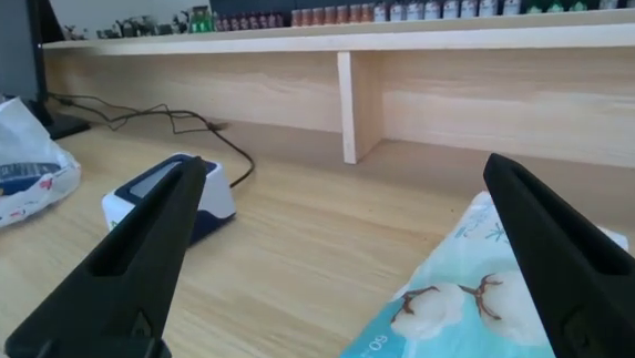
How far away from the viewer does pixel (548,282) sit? Approximately 0.085 m.
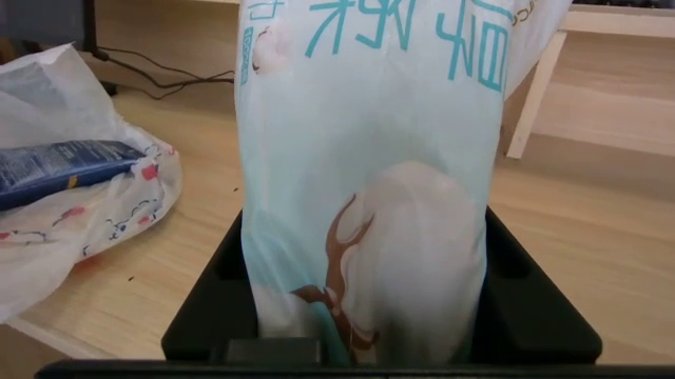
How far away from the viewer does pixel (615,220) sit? Approximately 0.362 m.
